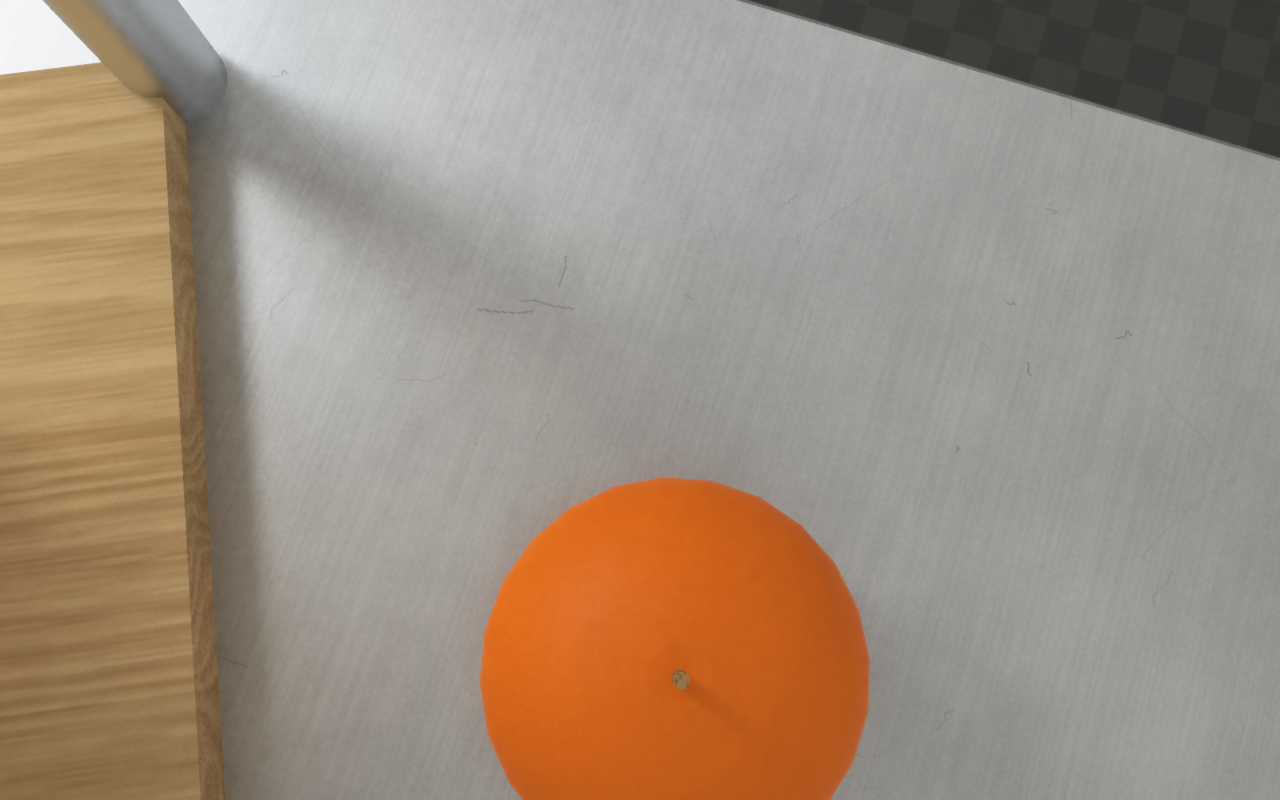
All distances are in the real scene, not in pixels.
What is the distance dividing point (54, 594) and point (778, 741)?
150 millimetres

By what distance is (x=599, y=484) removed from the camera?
0.247m

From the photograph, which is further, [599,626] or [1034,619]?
[1034,619]

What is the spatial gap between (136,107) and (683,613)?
169mm

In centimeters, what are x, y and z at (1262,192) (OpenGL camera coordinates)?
(14.1, 4.7, -25.9)

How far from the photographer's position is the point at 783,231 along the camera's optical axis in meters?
0.258

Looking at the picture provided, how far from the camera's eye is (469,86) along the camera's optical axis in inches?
10.45

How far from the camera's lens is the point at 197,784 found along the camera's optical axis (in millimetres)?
223

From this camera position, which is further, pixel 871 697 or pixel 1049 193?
pixel 1049 193

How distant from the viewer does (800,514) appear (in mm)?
245

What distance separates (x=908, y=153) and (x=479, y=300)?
103 mm

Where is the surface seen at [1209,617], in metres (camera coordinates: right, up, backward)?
(0.120, -0.046, -0.241)

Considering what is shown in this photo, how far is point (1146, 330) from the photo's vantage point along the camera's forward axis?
0.253m

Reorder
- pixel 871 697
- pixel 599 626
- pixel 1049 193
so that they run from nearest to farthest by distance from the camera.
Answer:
1. pixel 599 626
2. pixel 871 697
3. pixel 1049 193

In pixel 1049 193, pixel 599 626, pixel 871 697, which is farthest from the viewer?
pixel 1049 193

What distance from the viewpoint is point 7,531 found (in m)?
0.233

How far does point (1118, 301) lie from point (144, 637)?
0.718 feet

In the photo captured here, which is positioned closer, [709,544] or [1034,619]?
[709,544]

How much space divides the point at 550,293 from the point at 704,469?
0.172ft

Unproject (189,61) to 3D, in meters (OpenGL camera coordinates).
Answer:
(-0.097, 0.073, -0.247)

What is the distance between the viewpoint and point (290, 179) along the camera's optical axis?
261 mm

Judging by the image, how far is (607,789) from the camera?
178 mm
